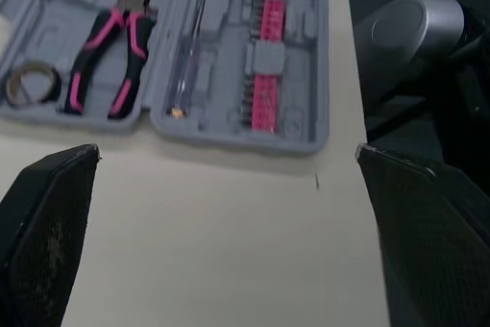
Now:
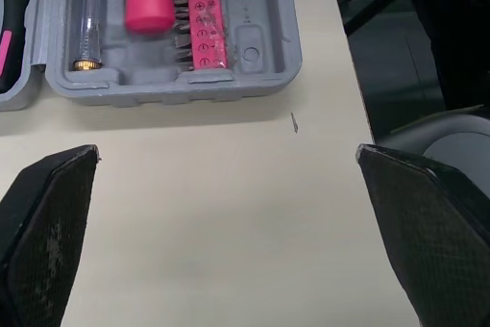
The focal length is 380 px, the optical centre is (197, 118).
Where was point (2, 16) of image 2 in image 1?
[125, 70]
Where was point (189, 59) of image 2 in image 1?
[249, 122]
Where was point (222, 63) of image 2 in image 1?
[271, 130]
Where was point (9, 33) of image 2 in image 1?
[129, 82]
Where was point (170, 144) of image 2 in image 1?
[225, 179]
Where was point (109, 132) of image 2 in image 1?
[184, 163]
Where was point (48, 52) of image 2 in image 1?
[153, 100]
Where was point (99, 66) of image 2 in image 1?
[185, 115]
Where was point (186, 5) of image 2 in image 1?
[252, 85]
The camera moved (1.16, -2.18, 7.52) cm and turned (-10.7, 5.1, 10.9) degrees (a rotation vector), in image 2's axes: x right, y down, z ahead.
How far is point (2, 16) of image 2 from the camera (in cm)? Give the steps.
Same point in image 1: (125, 70)
Lens distortion: small
With the camera's turn undone = (125, 70) rotated by (10.7, -5.1, -10.9) degrees = (70, 13)
Shift in x = 70 - 2 = 68 px
Pixels from centre = 70 - 197 = -127 px
Depth = (focal length * move right - pixels from centre * move ahead) / shift = (380 * 1.16 - (-127) * 7.52) / 68 = (440.8 - (-955.04)) / 68 = 1395.84 / 68 = 20.5 cm
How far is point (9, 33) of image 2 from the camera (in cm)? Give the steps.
Same point in image 1: (129, 82)
Lens distortion: small
With the camera's turn undone = (129, 82) rotated by (10.7, -5.1, -10.9) degrees = (78, 25)
Shift in x = 78 - 9 = 69 px
Pixels from centre = 78 - 197 = -119 px
Depth = (focal length * move right - pixels from centre * move ahead) / shift = (380 * 1.16 - (-119) * 7.52) / 69 = (440.8 - (-894.88)) / 69 = 1335.68 / 69 = 19.4 cm
